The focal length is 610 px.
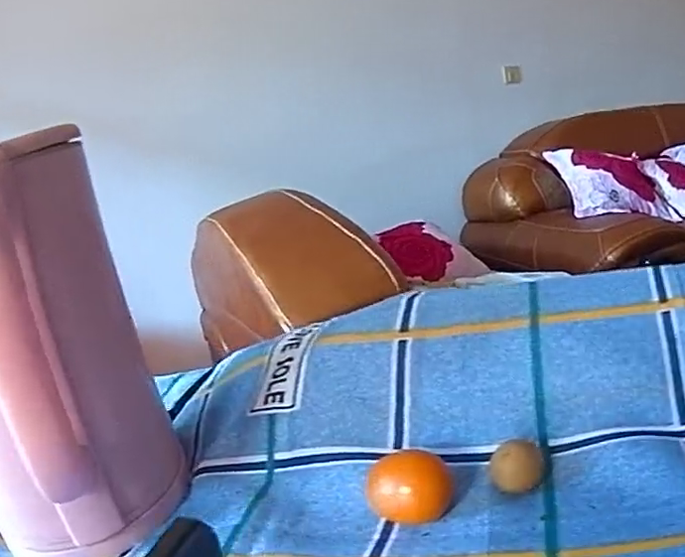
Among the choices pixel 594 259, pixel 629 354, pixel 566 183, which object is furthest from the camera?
pixel 566 183

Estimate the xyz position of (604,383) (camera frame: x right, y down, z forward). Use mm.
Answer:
(141, 56, 304)

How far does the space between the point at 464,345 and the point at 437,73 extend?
8.237 ft

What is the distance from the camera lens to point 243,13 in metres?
2.33

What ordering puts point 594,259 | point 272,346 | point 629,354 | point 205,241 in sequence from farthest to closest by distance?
point 594,259 > point 205,241 > point 272,346 > point 629,354

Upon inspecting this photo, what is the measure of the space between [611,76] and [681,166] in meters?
0.79

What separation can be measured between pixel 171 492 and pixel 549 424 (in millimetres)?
225

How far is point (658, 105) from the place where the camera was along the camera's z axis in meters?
2.86

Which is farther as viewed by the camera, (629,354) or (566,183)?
(566,183)

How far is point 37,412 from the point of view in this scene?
0.755 ft

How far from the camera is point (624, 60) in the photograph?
9.731 ft

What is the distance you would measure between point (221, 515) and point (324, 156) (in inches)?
90.32

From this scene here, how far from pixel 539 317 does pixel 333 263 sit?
944 millimetres

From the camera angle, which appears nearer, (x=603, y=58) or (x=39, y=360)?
(x=39, y=360)

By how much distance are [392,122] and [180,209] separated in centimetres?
97.3

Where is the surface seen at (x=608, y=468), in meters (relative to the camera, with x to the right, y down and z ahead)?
(0.129, 0.093, 0.267)

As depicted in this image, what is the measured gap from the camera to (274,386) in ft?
1.22

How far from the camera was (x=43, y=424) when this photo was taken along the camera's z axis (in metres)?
0.23

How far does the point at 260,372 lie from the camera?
0.39 meters

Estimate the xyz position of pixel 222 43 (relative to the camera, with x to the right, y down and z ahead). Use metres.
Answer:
(-0.515, -0.951, 2.316)

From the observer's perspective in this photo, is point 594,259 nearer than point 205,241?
No

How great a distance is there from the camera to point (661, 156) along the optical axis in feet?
8.61

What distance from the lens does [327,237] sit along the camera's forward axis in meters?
1.33
